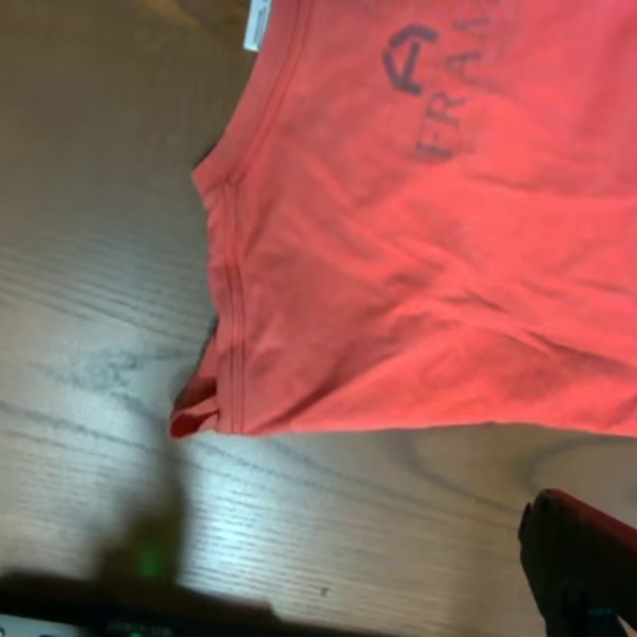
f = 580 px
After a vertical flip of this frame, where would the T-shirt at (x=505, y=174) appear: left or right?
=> right
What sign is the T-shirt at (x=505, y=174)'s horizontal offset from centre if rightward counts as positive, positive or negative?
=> positive
